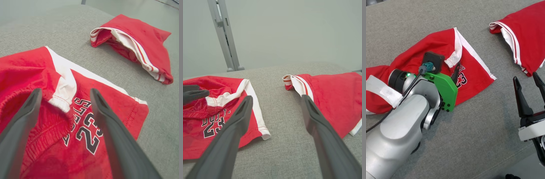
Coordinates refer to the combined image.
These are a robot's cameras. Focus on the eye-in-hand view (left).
Tell me how far into the scene the garment seen at (2, 82) sits, measured from the camera. 10.7 centimetres.
Tell me how far into the scene the spot at (31, 168) sits, measured from the camera. 10.2 centimetres.
Tell me how far into the scene the spot at (31, 55) sits, measured from the camera. 14.2 centimetres.
Tell me how far into the scene the spot at (70, 56) sits, measured from the camera. 21.4 centimetres.
Tell me how far into the scene the spot at (143, 96) sits, measured from the camera. 21.8 centimetres.
Tell me how far into the scene the spot at (27, 30) sits, measured from the camera. 23.3 centimetres.
